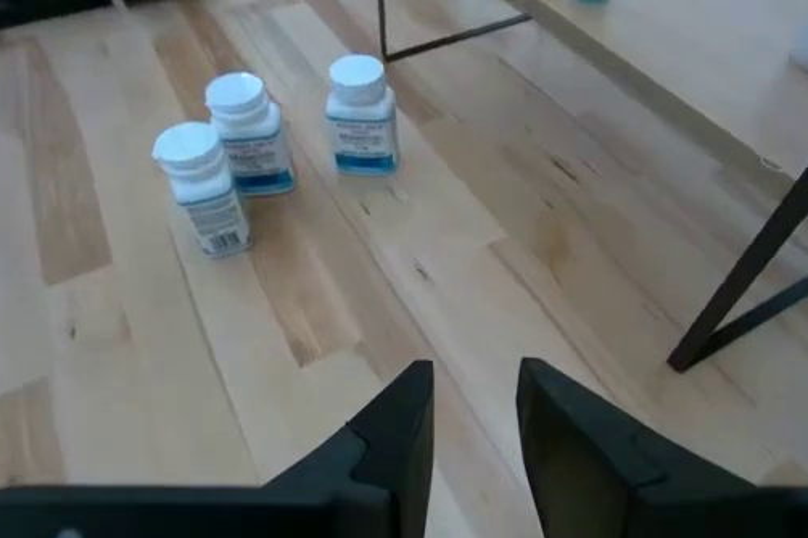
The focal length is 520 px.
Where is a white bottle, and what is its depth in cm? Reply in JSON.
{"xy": [245, 111], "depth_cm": 35.2}
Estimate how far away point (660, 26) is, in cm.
28.9
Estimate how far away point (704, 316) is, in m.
0.272
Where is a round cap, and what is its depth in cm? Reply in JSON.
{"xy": [354, 71], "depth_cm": 37.2}
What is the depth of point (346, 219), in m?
0.404
